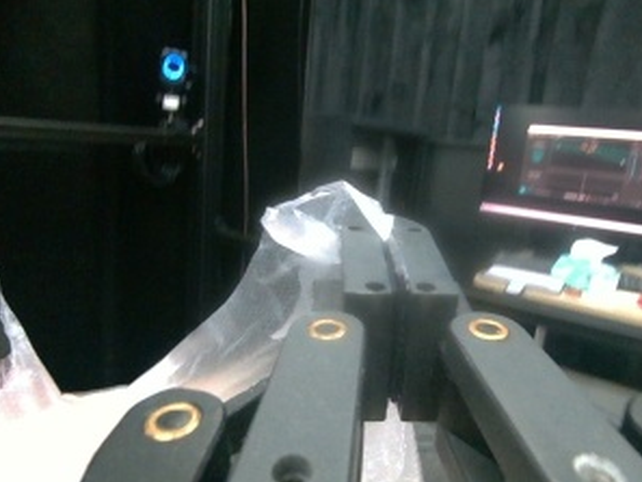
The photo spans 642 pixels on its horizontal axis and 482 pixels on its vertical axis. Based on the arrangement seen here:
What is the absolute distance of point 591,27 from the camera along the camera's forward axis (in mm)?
1648

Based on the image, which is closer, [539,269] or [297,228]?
[297,228]

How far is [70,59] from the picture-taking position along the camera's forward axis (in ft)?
4.007

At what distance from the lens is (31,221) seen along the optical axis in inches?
46.19

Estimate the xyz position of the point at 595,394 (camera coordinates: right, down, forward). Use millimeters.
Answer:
(879, 492, 1454)

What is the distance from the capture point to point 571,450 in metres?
0.048

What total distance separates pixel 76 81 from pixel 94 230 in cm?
39.3

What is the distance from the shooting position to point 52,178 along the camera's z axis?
1.197m

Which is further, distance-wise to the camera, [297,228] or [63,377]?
[63,377]

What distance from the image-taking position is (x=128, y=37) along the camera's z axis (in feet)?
4.236

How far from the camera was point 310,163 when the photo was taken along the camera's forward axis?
1573 millimetres

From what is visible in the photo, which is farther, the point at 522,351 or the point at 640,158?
the point at 640,158

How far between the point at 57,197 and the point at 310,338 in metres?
1.331

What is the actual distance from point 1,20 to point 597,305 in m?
1.524

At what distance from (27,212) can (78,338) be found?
382 millimetres

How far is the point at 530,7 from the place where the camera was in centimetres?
175.5

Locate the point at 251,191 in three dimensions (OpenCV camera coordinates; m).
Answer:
(-0.229, -0.166, 1.589)

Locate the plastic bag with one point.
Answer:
(318, 228)
